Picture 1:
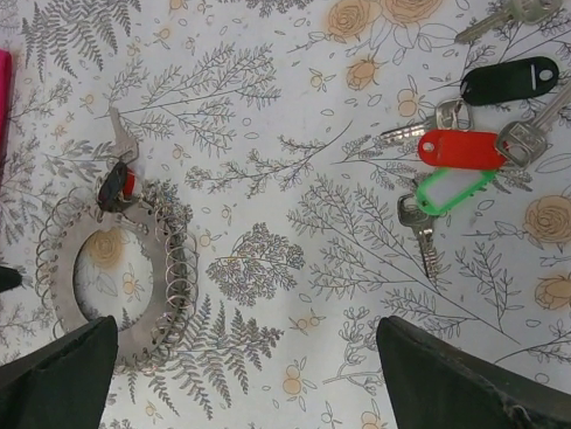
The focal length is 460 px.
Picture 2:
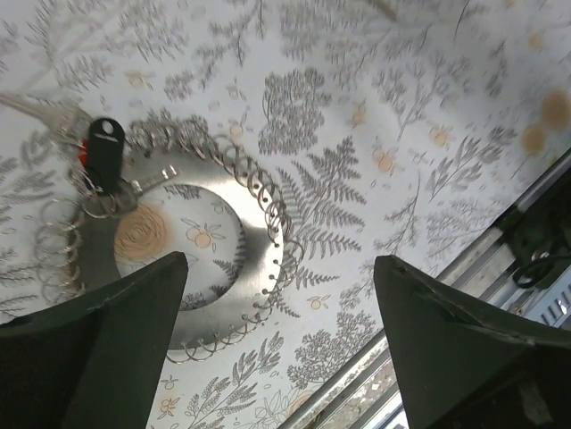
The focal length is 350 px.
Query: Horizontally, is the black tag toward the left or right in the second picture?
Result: left
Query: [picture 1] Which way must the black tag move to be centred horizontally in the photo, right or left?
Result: left
